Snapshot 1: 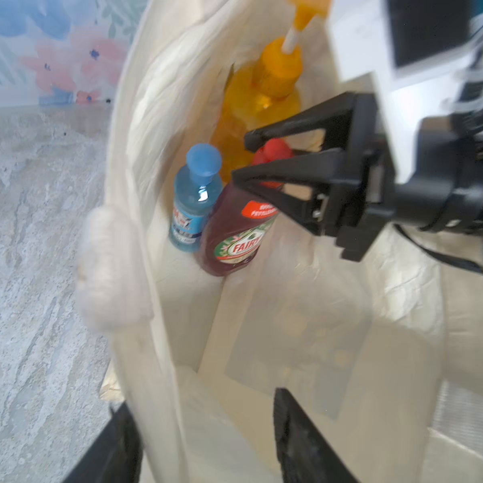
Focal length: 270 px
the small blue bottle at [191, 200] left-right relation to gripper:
Left
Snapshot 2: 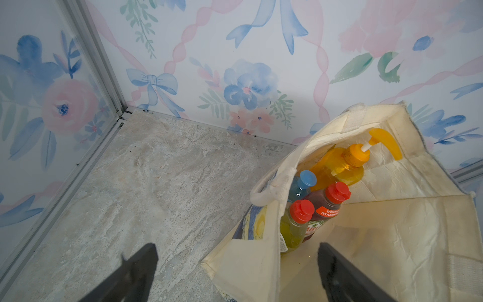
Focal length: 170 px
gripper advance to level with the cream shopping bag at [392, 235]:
13.4 cm
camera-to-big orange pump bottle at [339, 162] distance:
31.2 cm
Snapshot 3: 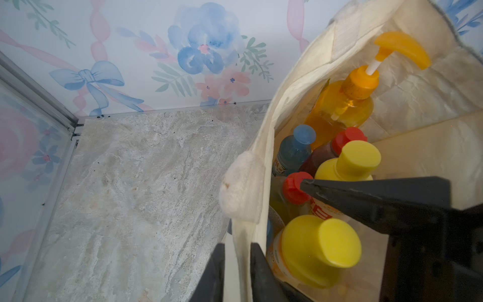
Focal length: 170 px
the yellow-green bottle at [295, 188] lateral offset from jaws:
Right: 5.8 cm
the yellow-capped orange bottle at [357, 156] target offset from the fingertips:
Right: 10.2 cm, up: 2.1 cm, forward: 6.5 cm
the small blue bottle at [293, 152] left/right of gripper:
Right
